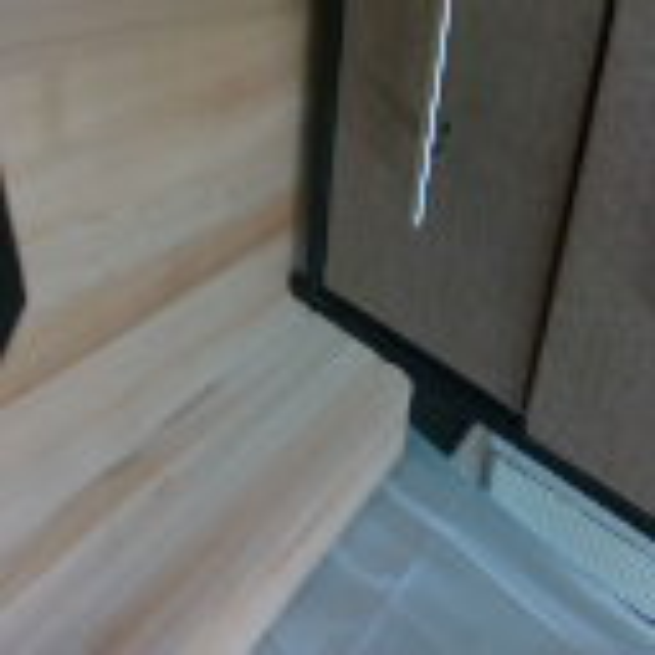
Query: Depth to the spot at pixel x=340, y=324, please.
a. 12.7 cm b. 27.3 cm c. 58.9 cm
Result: c
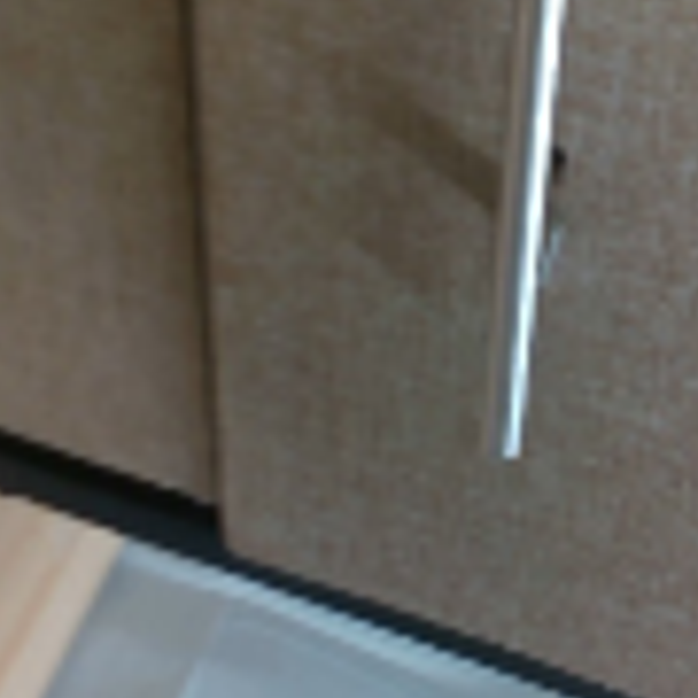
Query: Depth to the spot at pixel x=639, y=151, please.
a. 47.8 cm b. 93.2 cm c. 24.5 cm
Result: c
